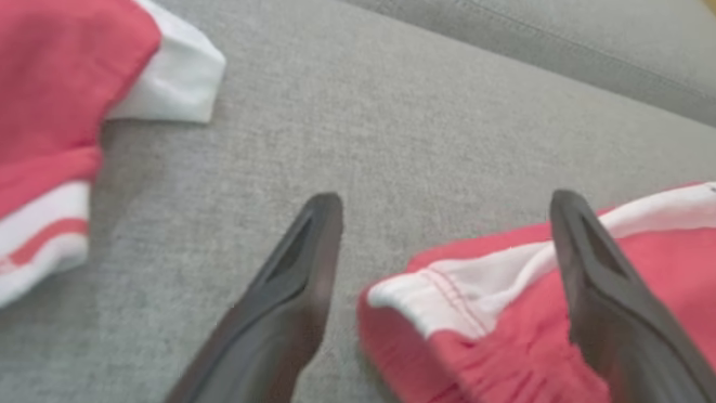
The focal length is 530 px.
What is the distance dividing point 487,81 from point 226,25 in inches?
4.69

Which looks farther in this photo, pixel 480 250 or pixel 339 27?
pixel 339 27

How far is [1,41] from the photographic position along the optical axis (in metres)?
0.109

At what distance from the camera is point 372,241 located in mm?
148

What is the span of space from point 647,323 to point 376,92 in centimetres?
14.5

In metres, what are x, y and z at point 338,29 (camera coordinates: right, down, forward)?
(-0.008, -0.072, 0.223)

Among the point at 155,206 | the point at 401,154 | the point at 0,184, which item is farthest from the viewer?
the point at 401,154

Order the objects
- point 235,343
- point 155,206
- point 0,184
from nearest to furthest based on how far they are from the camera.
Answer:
point 235,343 → point 0,184 → point 155,206

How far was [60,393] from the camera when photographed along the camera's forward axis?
0.103m

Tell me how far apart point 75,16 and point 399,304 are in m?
0.092

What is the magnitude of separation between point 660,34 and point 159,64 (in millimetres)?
509

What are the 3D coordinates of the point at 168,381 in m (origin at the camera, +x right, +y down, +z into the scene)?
(-0.036, 0.035, 0.110)

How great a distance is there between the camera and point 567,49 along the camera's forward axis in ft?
1.452

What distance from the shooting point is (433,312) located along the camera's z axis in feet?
0.396

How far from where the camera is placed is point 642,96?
0.479m

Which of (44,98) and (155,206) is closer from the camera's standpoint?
(44,98)

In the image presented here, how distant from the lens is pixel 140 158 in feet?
0.464

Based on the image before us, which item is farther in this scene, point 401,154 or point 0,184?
point 401,154

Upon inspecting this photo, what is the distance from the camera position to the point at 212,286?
125 mm

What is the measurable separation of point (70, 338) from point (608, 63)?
47.4cm

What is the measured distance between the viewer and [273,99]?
0.573 ft

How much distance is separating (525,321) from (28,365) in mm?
101

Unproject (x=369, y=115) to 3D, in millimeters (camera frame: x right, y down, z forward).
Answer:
(4, -31, 188)
